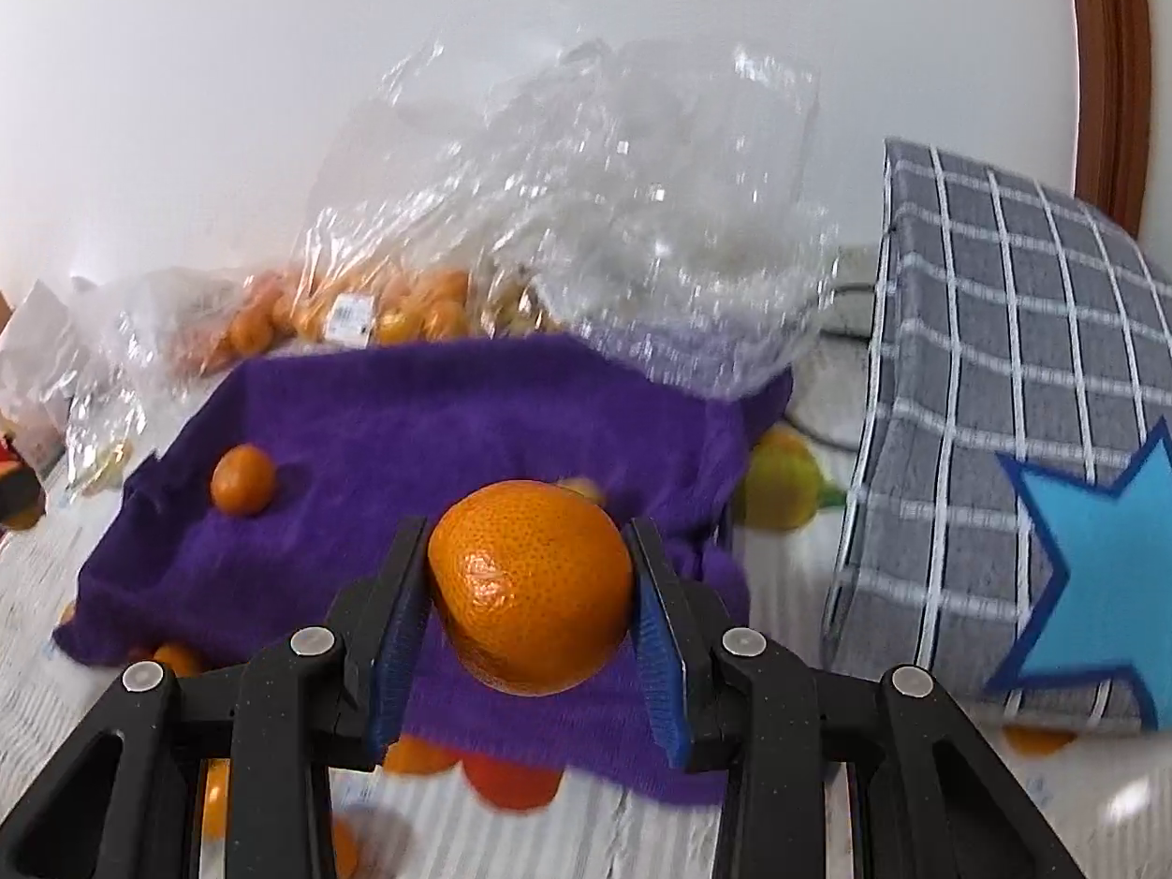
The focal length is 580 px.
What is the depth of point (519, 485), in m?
0.109
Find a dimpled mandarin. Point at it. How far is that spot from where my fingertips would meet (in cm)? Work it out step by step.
Where the fingertips would meet: at (533, 544), depth ≈ 12.9 cm
Dimpled mandarin: at (531, 586), depth ≈ 9.1 cm
Forward = object depth − fingertip depth = 9.1 − 12.9 = -3.8 cm
Right of the fingertips ≈ -0.1 cm
Down from the fingertips ≈ -0.3 cm
Straight-line distance = √(forward² + right² + down²) = √((-3.8)² + (-0.1)² + (-0.3)²) = 3.8 cm
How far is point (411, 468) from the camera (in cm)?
31.0
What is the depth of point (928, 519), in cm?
18.5
